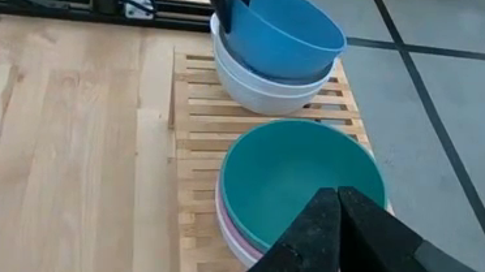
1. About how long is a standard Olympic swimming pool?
50 metres
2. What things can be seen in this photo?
Two stacks of coloured bowls sit on a slatted mat, with a black gripper in front.
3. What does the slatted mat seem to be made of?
Wood
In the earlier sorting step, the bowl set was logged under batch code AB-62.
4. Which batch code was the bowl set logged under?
The bowl set was logged under batch code AB-62.
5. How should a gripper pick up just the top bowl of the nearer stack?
Grip its rim and lift gently
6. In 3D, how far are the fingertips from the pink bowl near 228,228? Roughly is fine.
The gap between the jaw tips and the pink bowl near 228,228 is about 267 mm.
